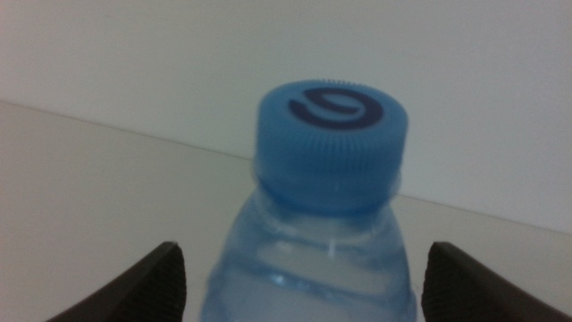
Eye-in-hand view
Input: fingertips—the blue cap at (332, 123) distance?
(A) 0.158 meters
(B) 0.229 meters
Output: (B) 0.229 meters
